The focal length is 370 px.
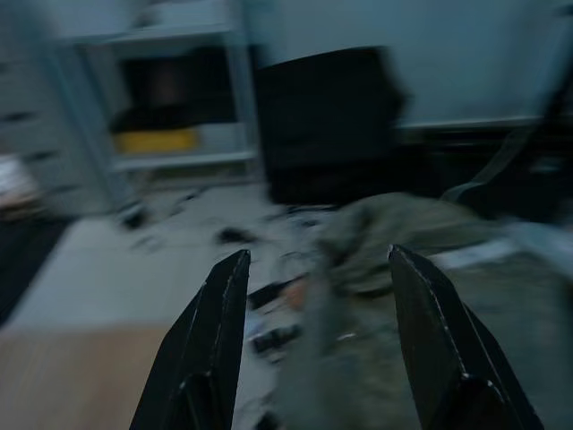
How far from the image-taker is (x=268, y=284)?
1.122 meters

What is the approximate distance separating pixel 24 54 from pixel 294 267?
38.81 inches

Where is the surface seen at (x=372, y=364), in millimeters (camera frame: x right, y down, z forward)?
(120, 217, 529)

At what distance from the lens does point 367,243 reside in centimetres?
58.2

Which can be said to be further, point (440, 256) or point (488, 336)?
point (440, 256)

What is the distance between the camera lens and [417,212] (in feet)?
1.931

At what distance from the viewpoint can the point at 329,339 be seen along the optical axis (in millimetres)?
554

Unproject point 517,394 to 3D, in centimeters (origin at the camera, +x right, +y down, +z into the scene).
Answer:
(4.1, 3.2, 6.5)

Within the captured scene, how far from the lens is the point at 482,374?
67mm

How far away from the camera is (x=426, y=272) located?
0.306 feet

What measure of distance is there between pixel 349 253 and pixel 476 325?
0.523m

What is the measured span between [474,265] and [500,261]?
0.037m

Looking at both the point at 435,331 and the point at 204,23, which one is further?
the point at 204,23

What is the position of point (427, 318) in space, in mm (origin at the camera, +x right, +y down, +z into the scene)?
(31, 23, 83)

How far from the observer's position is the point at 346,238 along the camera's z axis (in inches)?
22.88

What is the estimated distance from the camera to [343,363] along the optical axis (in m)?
0.538

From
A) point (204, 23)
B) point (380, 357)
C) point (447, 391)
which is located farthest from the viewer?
point (204, 23)

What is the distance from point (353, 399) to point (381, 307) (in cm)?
14.0

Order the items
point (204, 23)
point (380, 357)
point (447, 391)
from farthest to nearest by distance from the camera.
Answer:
point (204, 23), point (380, 357), point (447, 391)

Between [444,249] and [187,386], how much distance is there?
1.911ft

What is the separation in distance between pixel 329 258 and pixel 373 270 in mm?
74

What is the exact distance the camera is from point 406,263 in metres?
0.101

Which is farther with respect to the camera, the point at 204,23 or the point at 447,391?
the point at 204,23
